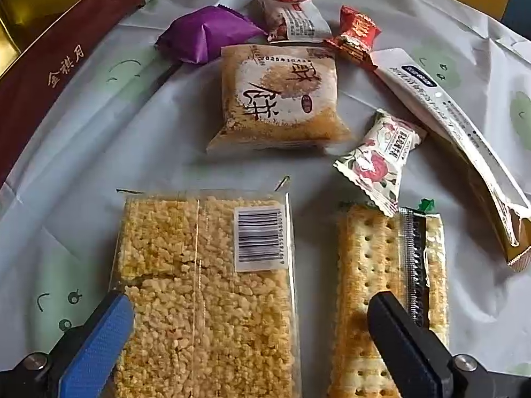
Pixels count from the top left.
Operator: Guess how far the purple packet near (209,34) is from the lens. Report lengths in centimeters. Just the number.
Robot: 19.6
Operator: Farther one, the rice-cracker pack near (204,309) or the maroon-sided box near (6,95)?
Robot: maroon-sided box
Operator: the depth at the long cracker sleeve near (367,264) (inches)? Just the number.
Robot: 4.9
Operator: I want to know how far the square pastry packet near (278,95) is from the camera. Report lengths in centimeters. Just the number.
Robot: 16.0
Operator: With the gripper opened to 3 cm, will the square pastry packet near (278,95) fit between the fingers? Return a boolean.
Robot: false
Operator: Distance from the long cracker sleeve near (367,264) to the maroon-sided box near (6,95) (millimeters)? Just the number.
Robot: 226
